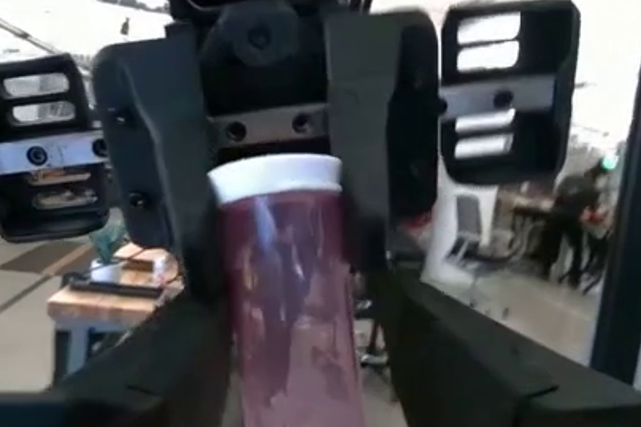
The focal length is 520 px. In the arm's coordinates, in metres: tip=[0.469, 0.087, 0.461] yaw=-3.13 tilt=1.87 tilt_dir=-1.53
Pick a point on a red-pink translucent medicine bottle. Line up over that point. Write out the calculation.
Red-pink translucent medicine bottle: at (278, 191)
Where the gripper would land: (317, 293)
Gap right in the image: about -0.011 m
Gap up in the image: about -0.004 m
Image right, in the arm's axes = (cos(yaw), sin(yaw)) = (cos(-3.13), sin(-3.13)) = (-1.000, -0.012)
Image up, in the arm's axes = (-sin(yaw), cos(yaw)) = (0.012, -1.000)
Move = gap right * image right + gap up * image up = -0.011 * (-1.000, -0.012) + (-0.004) * (0.012, -1.000) = (0.011, 0.004) m
New position = tip + move = (0.469, 0.087) + (0.011, 0.004) = (0.480, 0.091) m
Distance to move = sqrt(0.011^2 + 0.004^2) = 0.012 m
Already lined up (within 0.02 m)? 0.012 < 0.02, so yes
